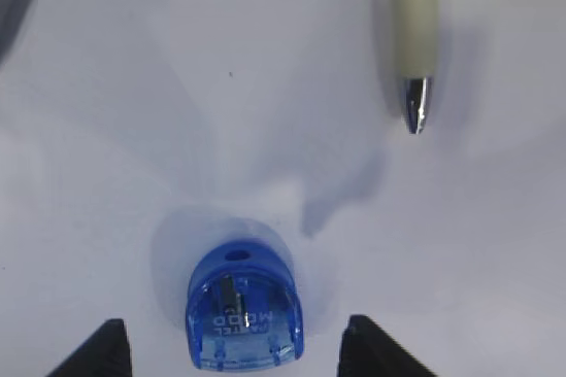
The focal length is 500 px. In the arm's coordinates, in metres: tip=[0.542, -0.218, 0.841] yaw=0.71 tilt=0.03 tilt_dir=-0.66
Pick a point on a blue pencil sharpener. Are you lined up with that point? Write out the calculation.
Blue pencil sharpener: at (242, 306)
Going straight down, the gripper lands at: (230, 267)
Offset right in the picture ~ 0.004 m
Offset up in the picture ~ -0.012 m
Picture right, in the arm's axes = (cos(yaw), sin(yaw)) = (cos(0.71), sin(0.71)) = (0.758, 0.652)
Picture up, in the arm's axes = (-sin(yaw), cos(yaw)) = (-0.652, 0.758)
Move = offset right * picture right + offset up * picture up = 0.004 * (0.758, 0.652) + (-0.012) * (-0.652, 0.758) = (0.011, -0.006) m
Target = tip + move = (0.542, -0.218) + (0.011, -0.006) = (0.553, -0.224) m
Distance to move = sqrt(0.011**2 + (-0.006)**2) = 0.013 m
Lined up (within 0.02 m)? 0.013 < 0.02, so yes
